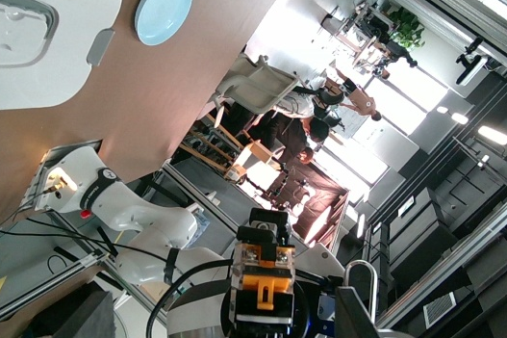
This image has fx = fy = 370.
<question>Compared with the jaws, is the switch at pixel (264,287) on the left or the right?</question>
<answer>right</answer>
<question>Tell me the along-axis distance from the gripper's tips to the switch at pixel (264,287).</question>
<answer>That'd be 1.3 in.</answer>
